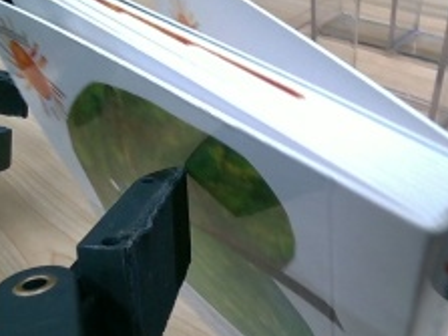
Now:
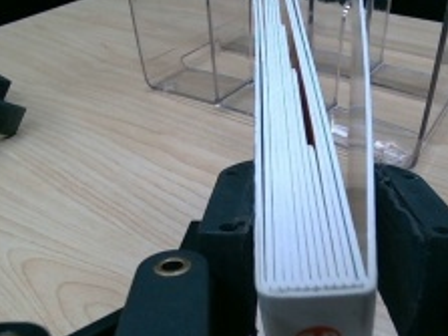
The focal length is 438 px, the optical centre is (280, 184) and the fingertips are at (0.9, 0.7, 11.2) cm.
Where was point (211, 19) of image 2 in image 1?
out of view
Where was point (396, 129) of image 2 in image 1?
out of view
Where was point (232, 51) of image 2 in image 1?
[329, 37]
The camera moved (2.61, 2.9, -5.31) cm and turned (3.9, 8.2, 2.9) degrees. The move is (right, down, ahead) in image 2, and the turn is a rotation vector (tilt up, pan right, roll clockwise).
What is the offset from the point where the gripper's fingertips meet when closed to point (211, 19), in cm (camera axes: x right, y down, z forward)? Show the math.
Same point in image 1: out of view, so can't triangulate
Depth ≈ 30.3 cm
Right of the camera = (x - centre x) * depth / focal length = (211 - 280) * 30.3 / 438 = -4.8 cm
Down from the camera = (y - centre y) * depth / focal length = (19 - 184) * 30.3 / 438 = -11.4 cm
Offset = (right, down, depth) - fingertips = (-4.8, -11.4, 30.3) - (0.9, 0.7, 11.2) = (-5.7, -12.1, 19.1) cm
If I closed now, would that point be between the fingertips? no
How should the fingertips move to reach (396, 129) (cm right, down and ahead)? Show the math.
Same point in image 1: out of view, so can't triangulate
Depth ≈ 31.8 cm
Right of the camera = (x - centre x) * depth / focal length = (396 - 280) * 31.8 / 438 = 8.4 cm
Down from the camera = (y - centre y) * depth / focal length = (129 - 184) * 31.8 / 438 = -4.0 cm
Offset = (right, down, depth) - fingertips = (8.4, -4.0, 31.8) - (0.9, 0.7, 11.2) = (7.5, -4.7, 20.6) cm
If I closed now, would that point be between the fingertips? no
